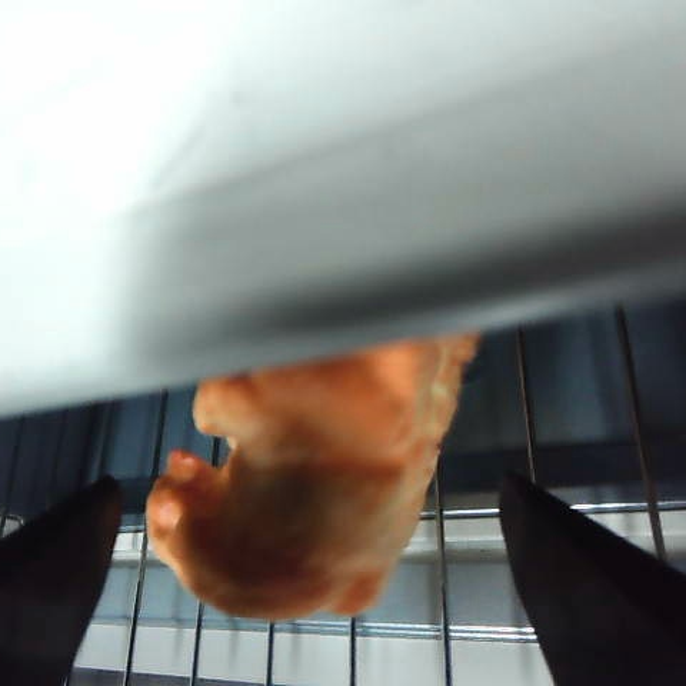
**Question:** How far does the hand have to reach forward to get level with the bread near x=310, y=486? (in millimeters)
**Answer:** 6 millimeters.

